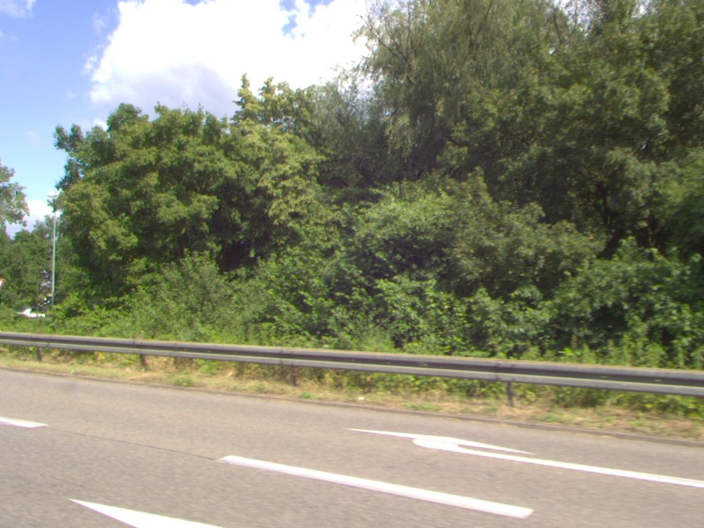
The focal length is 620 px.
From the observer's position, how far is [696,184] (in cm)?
1096

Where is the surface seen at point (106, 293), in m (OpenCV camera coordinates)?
(-10.98, 1.30, 28.29)

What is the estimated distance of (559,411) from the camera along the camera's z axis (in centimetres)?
837

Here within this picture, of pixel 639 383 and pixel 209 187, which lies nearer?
pixel 639 383

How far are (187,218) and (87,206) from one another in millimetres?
4055

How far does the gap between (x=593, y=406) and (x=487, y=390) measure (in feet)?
5.28

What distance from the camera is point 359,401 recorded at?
31.5 feet

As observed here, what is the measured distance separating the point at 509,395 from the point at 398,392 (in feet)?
6.23

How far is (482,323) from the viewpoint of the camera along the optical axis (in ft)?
42.0

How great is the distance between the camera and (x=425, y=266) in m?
14.5

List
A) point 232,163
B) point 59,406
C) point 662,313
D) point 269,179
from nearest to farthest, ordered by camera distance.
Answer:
point 59,406 < point 662,313 < point 232,163 < point 269,179

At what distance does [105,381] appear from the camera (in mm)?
12658

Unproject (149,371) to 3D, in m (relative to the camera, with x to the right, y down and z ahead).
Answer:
(-4.23, 2.16, 13.06)

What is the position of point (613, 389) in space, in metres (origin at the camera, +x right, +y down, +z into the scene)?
(3.43, 1.58, 7.92)

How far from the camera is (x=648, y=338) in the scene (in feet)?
34.7

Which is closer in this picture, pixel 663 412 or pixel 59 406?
pixel 663 412

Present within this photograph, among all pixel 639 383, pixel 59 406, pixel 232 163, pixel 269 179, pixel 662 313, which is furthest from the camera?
pixel 269 179

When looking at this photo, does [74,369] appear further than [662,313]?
Yes

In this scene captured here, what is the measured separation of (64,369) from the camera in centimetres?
1388

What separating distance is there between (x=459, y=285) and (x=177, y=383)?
6.35m

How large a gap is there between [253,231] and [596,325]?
69.3ft

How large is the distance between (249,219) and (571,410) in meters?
23.8

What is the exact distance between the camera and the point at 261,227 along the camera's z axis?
29.5m
